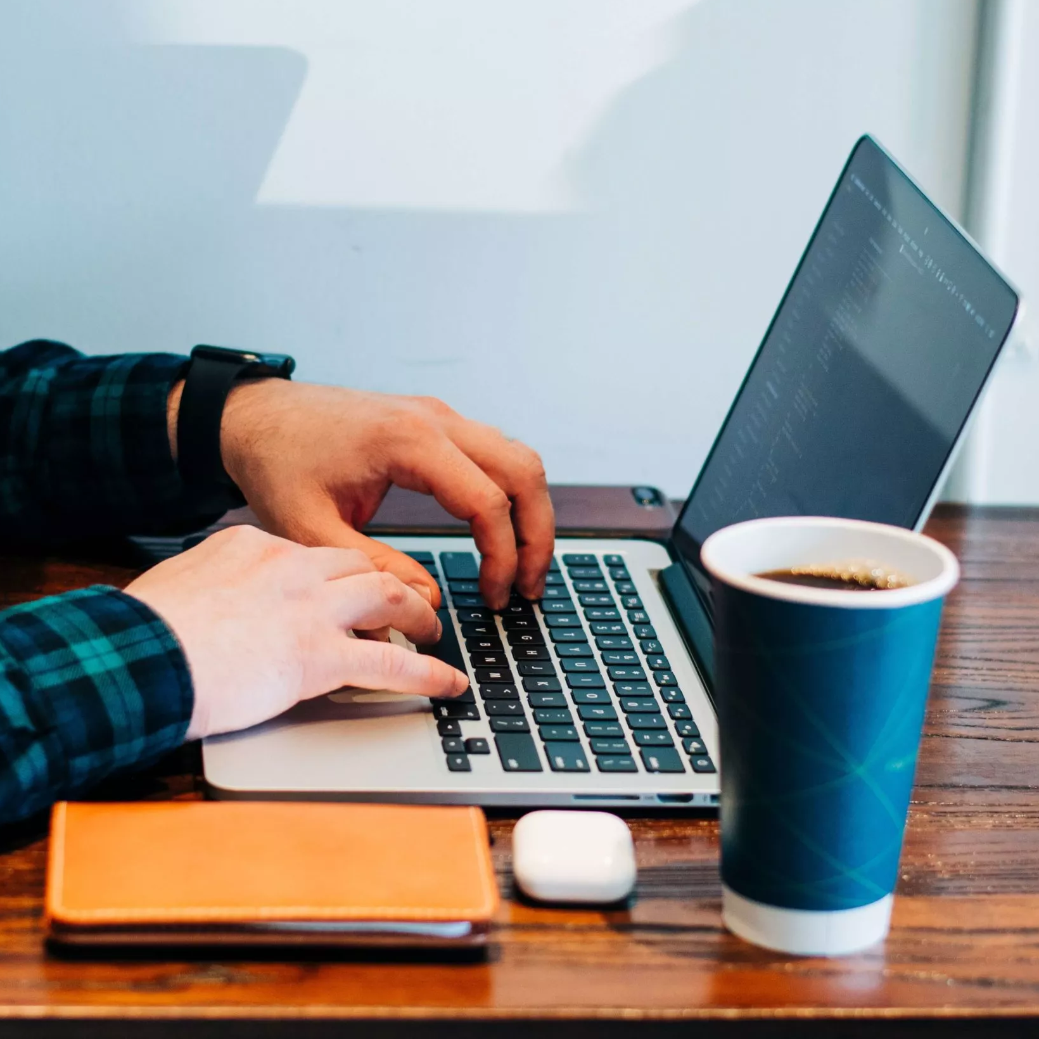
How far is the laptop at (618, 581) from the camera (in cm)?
140.5
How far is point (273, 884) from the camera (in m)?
1.230
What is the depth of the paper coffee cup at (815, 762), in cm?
121.2
